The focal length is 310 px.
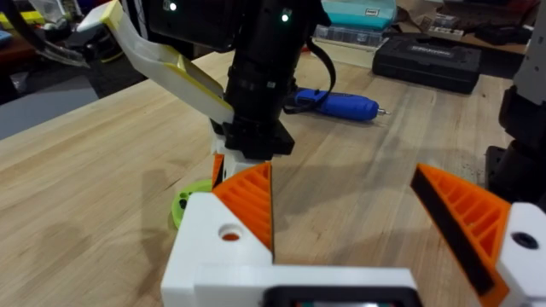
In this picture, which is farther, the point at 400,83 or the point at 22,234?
the point at 400,83

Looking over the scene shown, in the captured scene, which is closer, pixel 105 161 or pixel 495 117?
pixel 105 161

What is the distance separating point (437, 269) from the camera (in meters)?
0.331

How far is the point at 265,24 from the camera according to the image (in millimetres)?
242

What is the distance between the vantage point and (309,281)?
8.4cm

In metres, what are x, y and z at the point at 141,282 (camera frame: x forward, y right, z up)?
(0.311, -0.129, -0.126)

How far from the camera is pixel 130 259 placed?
0.333 meters

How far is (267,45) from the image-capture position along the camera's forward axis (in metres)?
0.251

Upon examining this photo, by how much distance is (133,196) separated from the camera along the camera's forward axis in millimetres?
412

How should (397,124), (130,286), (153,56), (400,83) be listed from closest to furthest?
(153,56) < (130,286) < (397,124) < (400,83)

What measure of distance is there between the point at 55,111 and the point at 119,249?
94.0 cm

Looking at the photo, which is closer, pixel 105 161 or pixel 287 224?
pixel 287 224

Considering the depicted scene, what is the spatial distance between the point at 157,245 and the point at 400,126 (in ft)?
1.514

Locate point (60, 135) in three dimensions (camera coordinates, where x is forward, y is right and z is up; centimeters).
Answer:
(53.2, -36.0, 3.7)

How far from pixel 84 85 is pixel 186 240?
4.645ft

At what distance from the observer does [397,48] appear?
80.5 centimetres

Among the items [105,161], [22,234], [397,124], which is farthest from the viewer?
[397,124]

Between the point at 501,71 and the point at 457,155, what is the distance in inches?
30.49

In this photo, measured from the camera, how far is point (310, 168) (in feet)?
1.538

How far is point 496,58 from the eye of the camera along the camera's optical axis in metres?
1.168

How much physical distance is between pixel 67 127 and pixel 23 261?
11.59 inches

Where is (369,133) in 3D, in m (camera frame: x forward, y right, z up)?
(0.556, 0.178, 0.042)

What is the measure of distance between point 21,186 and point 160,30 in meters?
0.348
